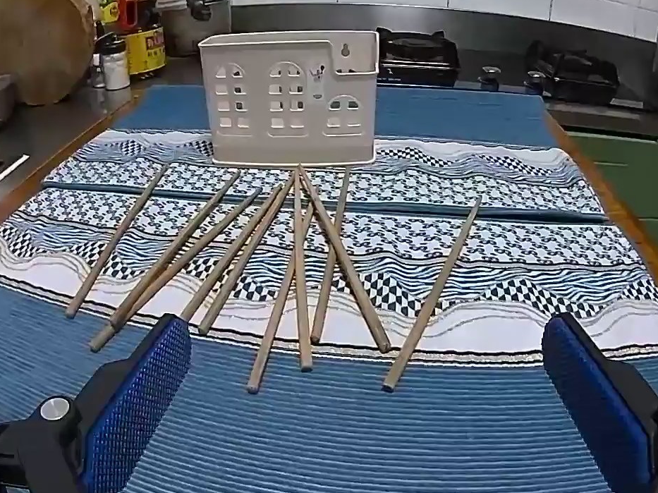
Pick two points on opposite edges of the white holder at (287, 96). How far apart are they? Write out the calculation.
Physical span ≈ 18.6 cm
Opposite edges: (206, 98), (374, 98)
Span in the image = 374 - 206 = 168 px
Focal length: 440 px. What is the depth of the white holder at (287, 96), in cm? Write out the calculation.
Distance = focal length * physical span / span in the image = 440 * 18.6 / 168 = 48.7 cm
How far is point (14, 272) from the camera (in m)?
0.310
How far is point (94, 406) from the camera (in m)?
0.065
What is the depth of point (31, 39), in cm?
70.4
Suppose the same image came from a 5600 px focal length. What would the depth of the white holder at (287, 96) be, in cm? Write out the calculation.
Distance = focal length * physical span / span in the image = 5600 * 18.6 / 168 = 620.0 cm
